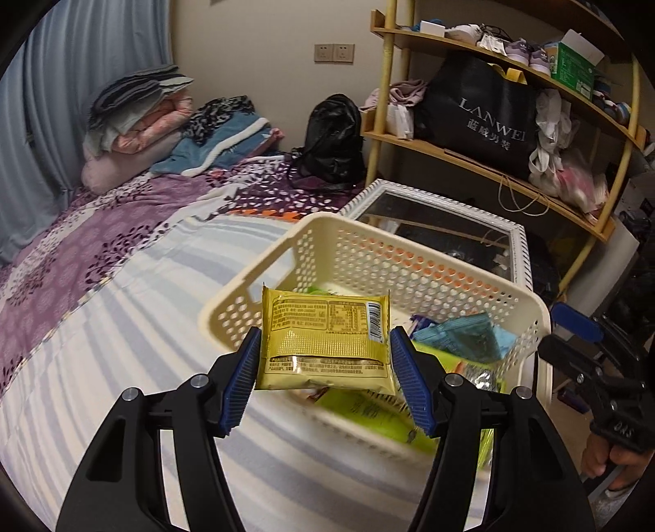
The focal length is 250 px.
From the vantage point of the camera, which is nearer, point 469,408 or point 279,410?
point 469,408

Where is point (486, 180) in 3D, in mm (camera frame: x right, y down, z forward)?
(573, -311, 719)

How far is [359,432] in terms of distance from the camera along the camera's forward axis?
123 mm

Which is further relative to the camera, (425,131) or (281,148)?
(281,148)

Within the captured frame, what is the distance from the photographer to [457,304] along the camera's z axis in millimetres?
253

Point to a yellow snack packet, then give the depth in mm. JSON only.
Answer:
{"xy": [325, 339], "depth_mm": 112}

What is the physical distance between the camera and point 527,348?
18.2 cm

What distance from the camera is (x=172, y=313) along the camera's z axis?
1.005ft

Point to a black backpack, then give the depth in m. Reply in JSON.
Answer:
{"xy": [331, 139], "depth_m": 0.723}

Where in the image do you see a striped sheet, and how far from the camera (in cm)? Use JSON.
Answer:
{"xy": [123, 327], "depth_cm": 28.6}

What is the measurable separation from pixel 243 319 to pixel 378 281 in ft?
0.534

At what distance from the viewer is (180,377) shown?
0.235m

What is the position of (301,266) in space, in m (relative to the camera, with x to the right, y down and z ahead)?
(-0.026, -0.003, 0.287)

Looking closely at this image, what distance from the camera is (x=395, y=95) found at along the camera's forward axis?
1.715 ft

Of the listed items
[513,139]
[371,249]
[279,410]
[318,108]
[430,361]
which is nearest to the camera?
[430,361]

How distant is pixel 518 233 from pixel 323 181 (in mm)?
619

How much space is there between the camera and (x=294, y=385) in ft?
0.334

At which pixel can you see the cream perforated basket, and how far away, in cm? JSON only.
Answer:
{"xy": [368, 253], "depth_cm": 28.3}

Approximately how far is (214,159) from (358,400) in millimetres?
1040

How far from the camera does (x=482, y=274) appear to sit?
220mm

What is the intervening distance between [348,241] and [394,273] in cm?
6.3
